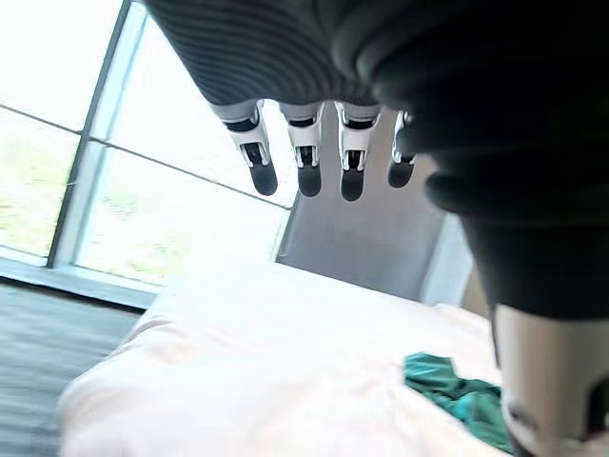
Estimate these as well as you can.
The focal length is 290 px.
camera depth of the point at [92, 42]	133 centimetres.
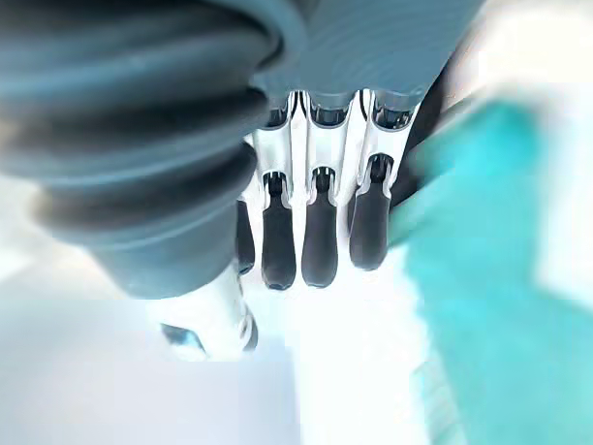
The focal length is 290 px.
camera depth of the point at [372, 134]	12 centimetres.
